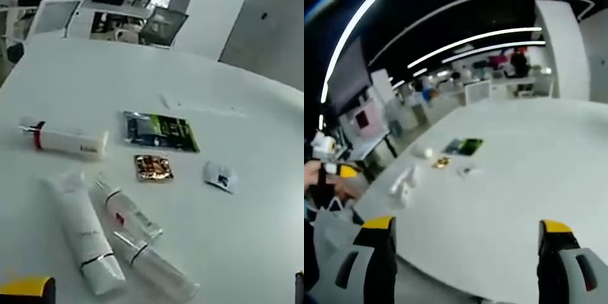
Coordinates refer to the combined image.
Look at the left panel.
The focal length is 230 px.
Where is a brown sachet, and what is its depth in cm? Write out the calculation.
Position in the image: (154, 168)
Edge pixels: (135, 168), (170, 168)
Size in pixels = 170 − 135 = 35 px
Physical size ≈ 6.3 cm
Distance from the camera = focal length × physical size ÷ size in pixels = 230 × 6.3 ÷ 35 = 41.4 cm
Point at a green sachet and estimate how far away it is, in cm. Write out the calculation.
Position in the image: (159, 131)
Edge pixels: (126, 126), (193, 136)
Size in pixels = √((193 − 126)² + (136 − 126)²) = 68 px
Physical size ≈ 14.8 cm
Distance from the camera = focal length × physical size ÷ size in pixels = 230 × 14.8 ÷ 68 = 50.1 cm
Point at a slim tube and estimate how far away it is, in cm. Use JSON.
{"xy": [126, 215], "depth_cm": 29.0}
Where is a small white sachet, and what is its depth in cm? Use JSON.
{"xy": [219, 178], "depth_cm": 43.4}
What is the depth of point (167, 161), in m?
0.421
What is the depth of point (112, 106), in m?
0.504
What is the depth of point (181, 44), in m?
2.637
